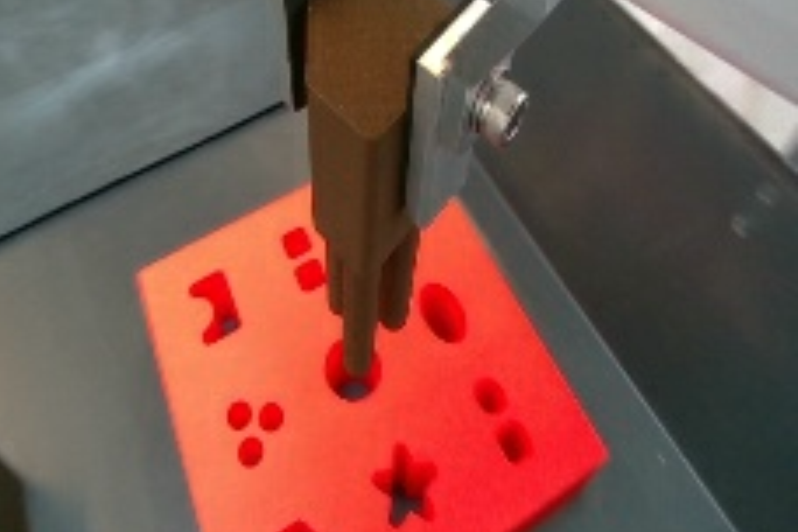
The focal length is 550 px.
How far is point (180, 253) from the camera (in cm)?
39.6
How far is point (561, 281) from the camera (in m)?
0.44
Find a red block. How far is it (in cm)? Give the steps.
Position in the image: (463, 432)
Edge pixels: (194, 498), (520, 306)
Size in pixels = sqrt((520 - 194)**2 + (498 - 306)**2) = 378 px
Real size ~ 22.7 cm
Depth = focal length * real size / size in pixels = 550 * 22.7 / 378 = 33.0 cm
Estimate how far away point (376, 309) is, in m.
0.17
